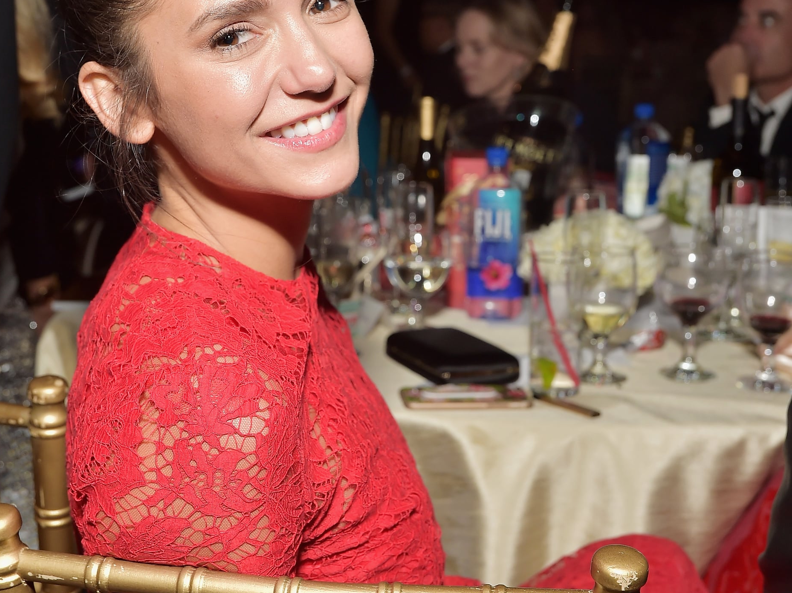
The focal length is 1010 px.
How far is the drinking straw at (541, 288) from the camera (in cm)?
157.4
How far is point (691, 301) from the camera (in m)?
1.646
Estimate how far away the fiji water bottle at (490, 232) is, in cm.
193.5
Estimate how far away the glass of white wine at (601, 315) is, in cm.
160.7
